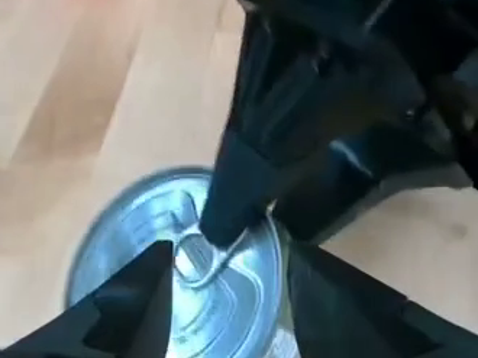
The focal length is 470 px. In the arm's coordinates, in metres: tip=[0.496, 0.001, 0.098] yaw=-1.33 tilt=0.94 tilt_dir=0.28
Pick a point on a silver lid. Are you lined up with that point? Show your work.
Silver lid: at (226, 312)
Spot straight below the gripper: (225, 329)
Error right in the image ≈ 0.000 m
Error up in the image ≈ 0.006 m
Image right, in the arm's axes = (cos(yaw), sin(yaw)) = (cos(-1.33), sin(-1.33)) = (0.238, -0.971)
Image up, in the arm's axes = (-sin(yaw), cos(yaw)) = (0.971, 0.238)
Move = error right × image right + error up × image up = 0.000 × (0.238, -0.971) + 0.006 × (0.971, 0.238) = (0.006, 0.001) m
New position = tip + move = (0.496, 0.001) + (0.006, 0.001) = (0.502, 0.002) m
Length of the move = √(0.006² + 0.001²) = 0.006 m
Lined up (within 0.02 m)? 0.006 < 0.02, so yes
